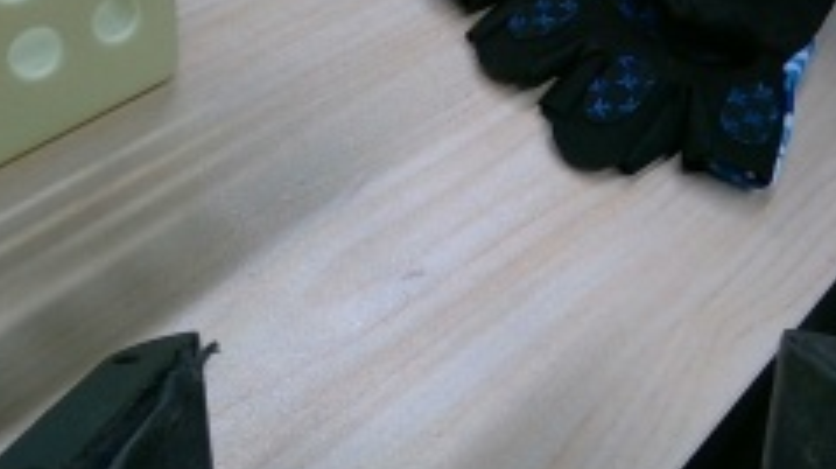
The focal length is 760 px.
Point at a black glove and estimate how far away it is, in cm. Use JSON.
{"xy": [634, 19], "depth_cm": 18.0}
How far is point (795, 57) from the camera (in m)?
0.177
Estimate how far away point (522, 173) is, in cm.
16.1
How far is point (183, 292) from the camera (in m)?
0.132
